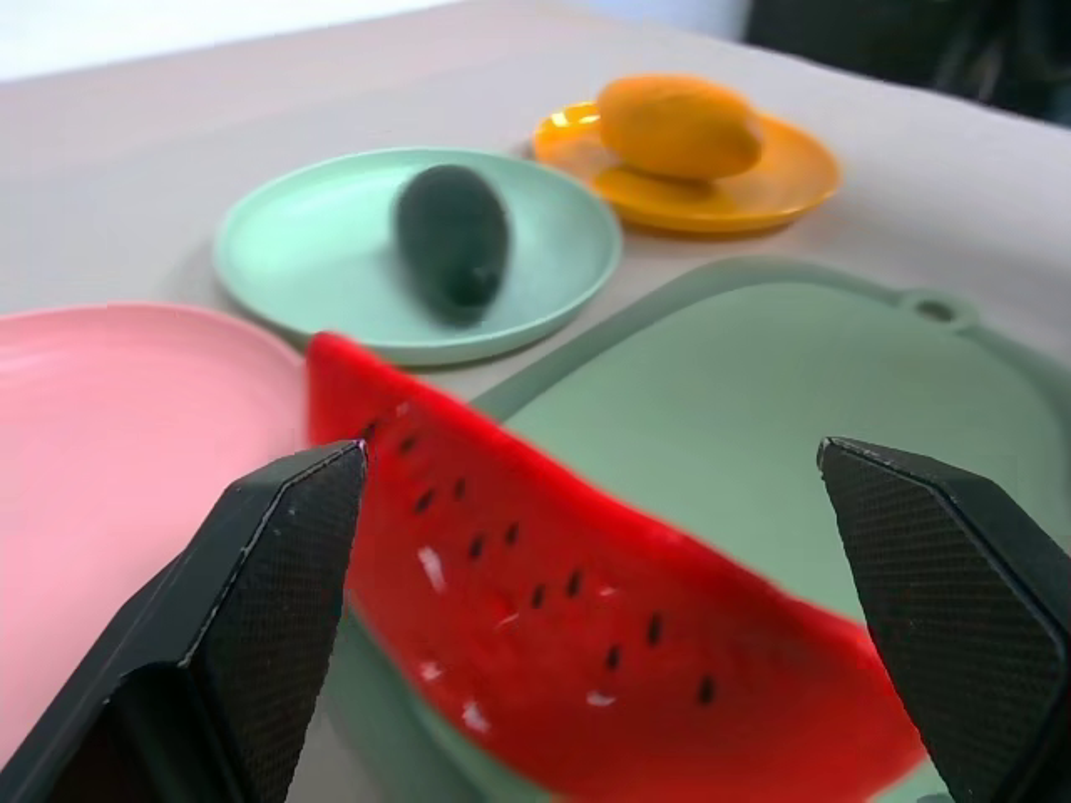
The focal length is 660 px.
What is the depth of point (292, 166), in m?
0.426
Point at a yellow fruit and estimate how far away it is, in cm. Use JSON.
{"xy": [675, 126], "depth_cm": 38.5}
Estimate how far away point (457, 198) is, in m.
0.308
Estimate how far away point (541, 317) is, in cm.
29.8
